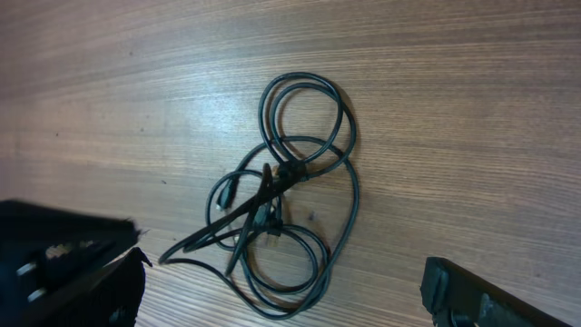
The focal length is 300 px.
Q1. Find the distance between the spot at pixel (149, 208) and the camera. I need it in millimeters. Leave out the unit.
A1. 424

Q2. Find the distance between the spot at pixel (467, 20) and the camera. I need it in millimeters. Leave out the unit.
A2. 273

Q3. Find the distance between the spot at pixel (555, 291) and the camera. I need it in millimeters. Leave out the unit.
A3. 249

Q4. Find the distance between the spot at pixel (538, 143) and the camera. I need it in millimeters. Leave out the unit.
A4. 253

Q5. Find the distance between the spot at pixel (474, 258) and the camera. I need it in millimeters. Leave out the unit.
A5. 272

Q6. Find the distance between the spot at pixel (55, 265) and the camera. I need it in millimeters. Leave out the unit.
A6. 188

